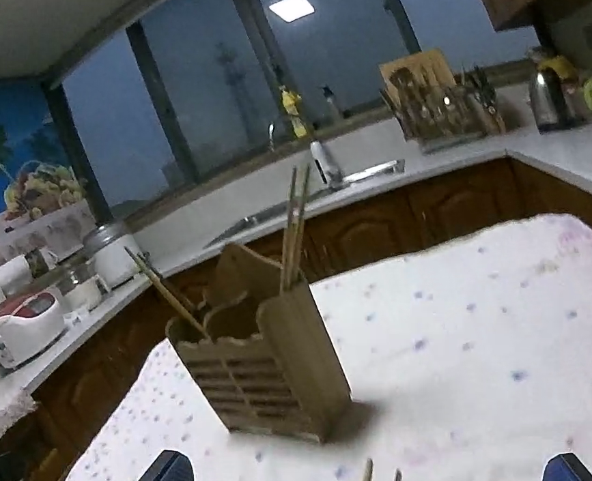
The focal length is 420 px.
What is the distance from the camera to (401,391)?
368 millimetres

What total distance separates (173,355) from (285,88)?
1.490 meters

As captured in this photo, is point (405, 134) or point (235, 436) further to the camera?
point (405, 134)

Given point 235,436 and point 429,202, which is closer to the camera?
point 235,436

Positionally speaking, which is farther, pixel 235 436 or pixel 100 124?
pixel 100 124

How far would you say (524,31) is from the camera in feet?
5.479

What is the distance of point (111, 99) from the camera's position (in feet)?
7.537

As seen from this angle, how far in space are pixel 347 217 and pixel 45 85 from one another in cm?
227.0

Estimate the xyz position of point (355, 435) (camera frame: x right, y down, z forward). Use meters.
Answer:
(0.050, 0.170, 0.338)

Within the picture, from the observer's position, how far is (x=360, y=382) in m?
0.413

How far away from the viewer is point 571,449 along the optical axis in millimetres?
212

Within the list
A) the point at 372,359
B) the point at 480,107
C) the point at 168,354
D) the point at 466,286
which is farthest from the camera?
the point at 480,107

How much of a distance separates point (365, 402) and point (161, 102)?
2.259 metres

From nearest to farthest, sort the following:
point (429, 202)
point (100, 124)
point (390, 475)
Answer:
point (390, 475)
point (429, 202)
point (100, 124)

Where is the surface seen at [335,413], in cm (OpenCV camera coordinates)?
(3.5, 16.0, 36.7)

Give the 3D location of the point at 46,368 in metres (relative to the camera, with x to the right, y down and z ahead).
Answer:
(-0.772, 0.331, 1.074)

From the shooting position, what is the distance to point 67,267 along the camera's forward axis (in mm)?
1729

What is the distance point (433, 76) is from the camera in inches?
62.42

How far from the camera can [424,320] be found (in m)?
0.477

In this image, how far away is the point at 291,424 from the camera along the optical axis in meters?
0.364

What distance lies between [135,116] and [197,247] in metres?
1.043

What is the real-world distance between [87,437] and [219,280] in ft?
3.443

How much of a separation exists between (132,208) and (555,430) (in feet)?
8.319
